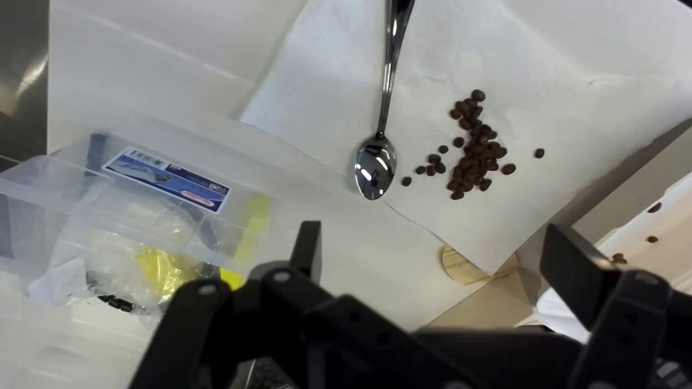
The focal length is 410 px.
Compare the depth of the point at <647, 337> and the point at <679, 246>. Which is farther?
point at <679, 246>
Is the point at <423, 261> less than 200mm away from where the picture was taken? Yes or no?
No
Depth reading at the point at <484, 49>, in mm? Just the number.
293
